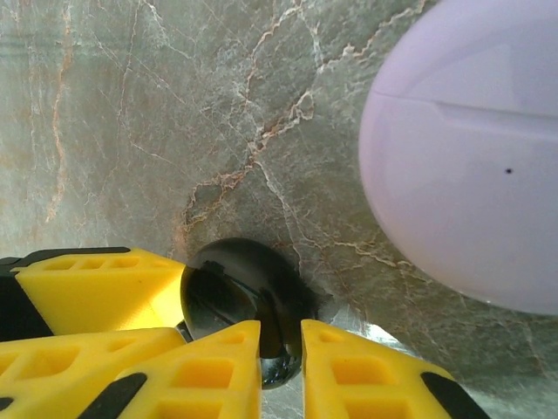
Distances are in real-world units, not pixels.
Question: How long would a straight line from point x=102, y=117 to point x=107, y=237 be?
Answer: 7.4 cm

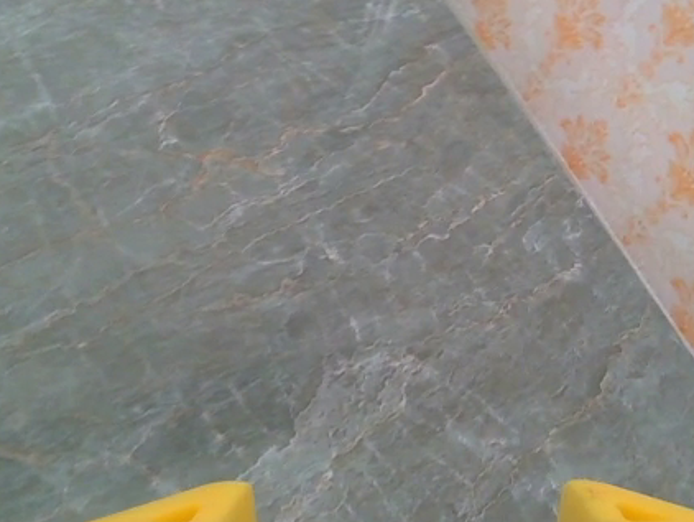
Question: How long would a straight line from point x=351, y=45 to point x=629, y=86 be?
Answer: 18.2 cm

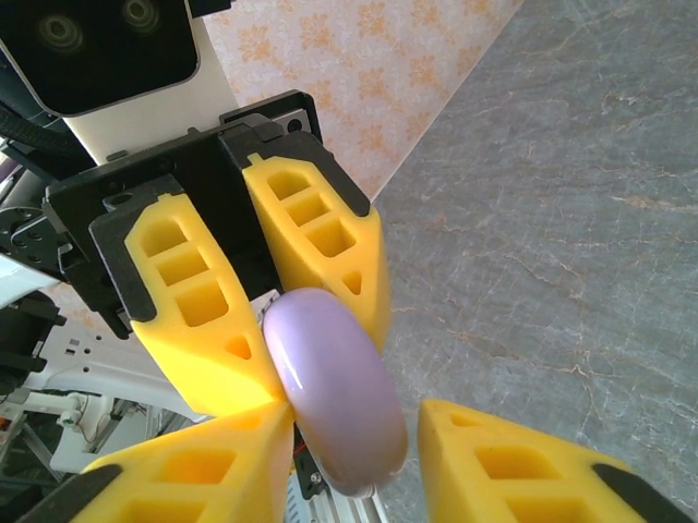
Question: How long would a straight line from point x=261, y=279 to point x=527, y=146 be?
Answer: 45.5 cm

